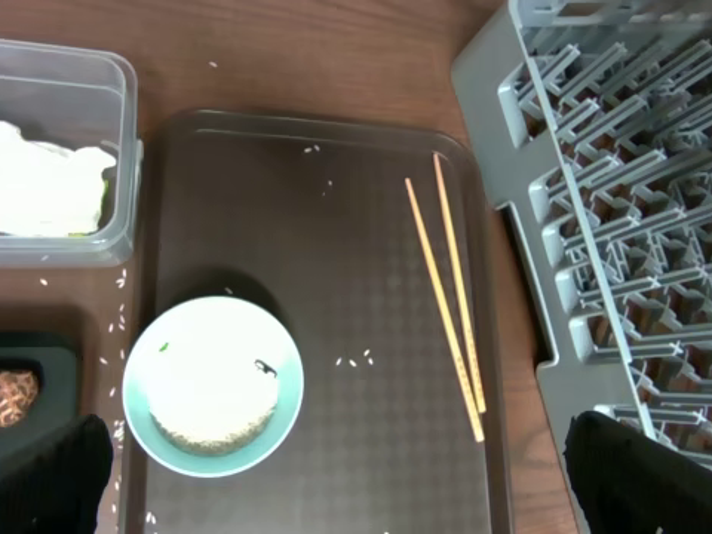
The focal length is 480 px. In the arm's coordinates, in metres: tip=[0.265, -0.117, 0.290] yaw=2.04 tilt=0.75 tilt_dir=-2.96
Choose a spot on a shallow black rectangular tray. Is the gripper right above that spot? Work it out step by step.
Shallow black rectangular tray: at (55, 370)
Going straight down, the gripper lands at: (240, 403)
Offset right in the image: about -0.133 m
Offset up in the image: about 0.021 m
Image right, in the arm's axes = (cos(yaw), sin(yaw)) = (cos(2.04), sin(2.04)) = (-0.452, 0.892)
Image up, in the arm's axes = (-sin(yaw), cos(yaw)) = (-0.892, -0.452)
Move = offset right * image right + offset up * image up = -0.133 * (-0.452, 0.892) + 0.021 * (-0.892, -0.452) = (0.041, -0.128) m
New position = tip + move = (0.265, -0.117) + (0.041, -0.128) = (0.306, -0.245) m
Length of the move = sqrt(0.041^2 + (-0.128)^2) = 0.134 m
Lined up (within 0.02 m)? 0.134 >= 0.02, so no
